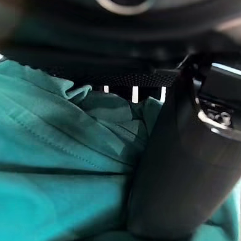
From this vantage point, how far off is the spot at [185, 140]? Give it in cm.
About 7.1 cm
From this vantage point, how far off is the spot at [230, 88]? Give it in cm.
About 7.2 cm
From this vantage point, how far off is the spot at [196, 227]? Give it in cm.
About 9.2 cm
From this vantage point, how far off is the spot at [80, 63]? Give it in cm.
About 8.0 cm
From this vantage point, how far off is the spot at [148, 146]? Give it in cm.
About 9.1 cm
From this vantage point, how far off is the spot at [145, 231]? Give it in cm.
About 9.7 cm
